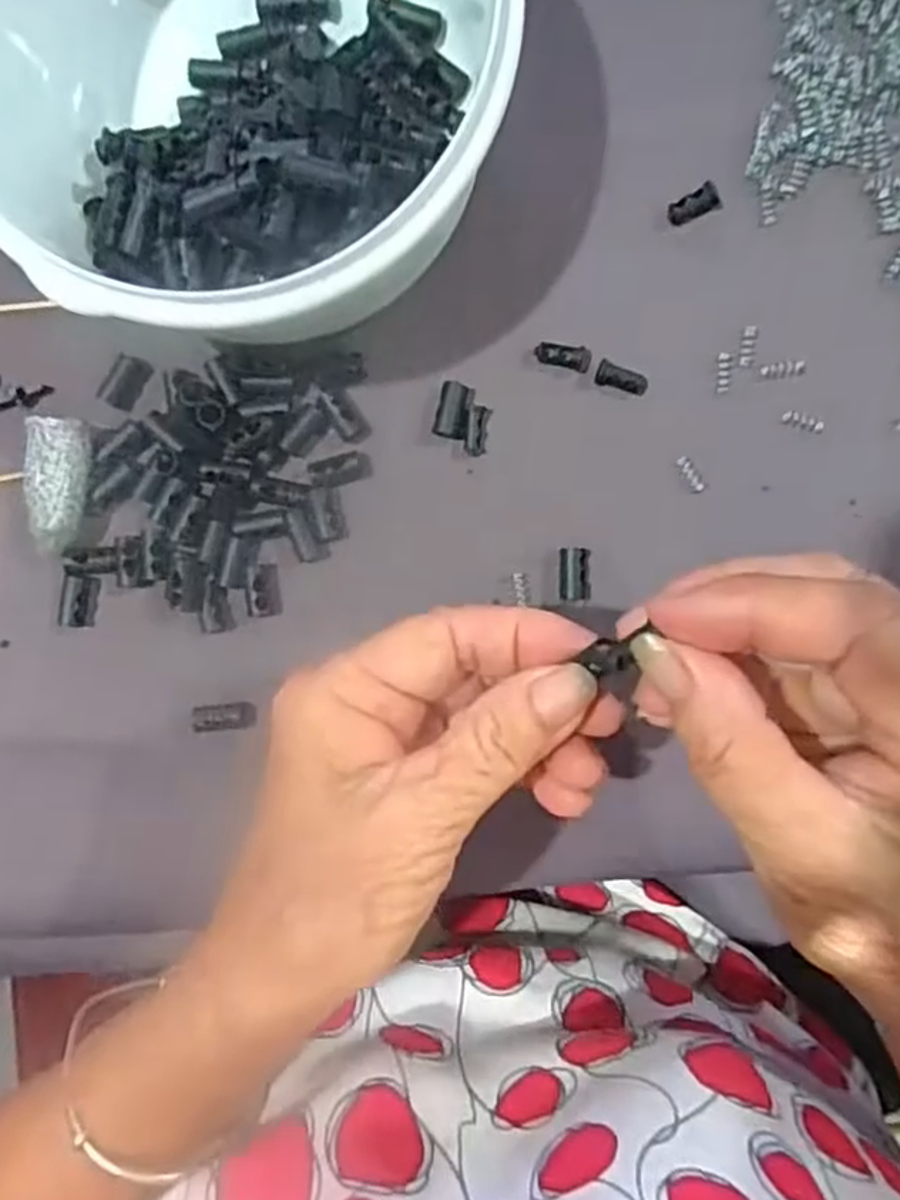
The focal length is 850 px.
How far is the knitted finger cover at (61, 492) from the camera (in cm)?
29.0
